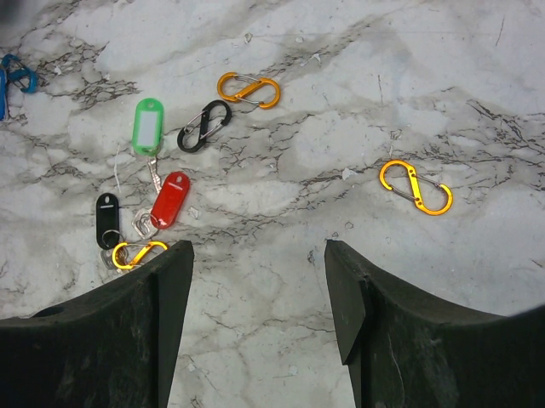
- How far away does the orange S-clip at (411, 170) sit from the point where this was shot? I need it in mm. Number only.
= 229
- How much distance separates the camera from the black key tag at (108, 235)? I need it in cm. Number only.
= 28
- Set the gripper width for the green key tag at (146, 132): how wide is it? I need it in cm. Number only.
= 2
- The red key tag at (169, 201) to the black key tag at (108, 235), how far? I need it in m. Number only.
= 0.06
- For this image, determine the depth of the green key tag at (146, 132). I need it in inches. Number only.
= 11
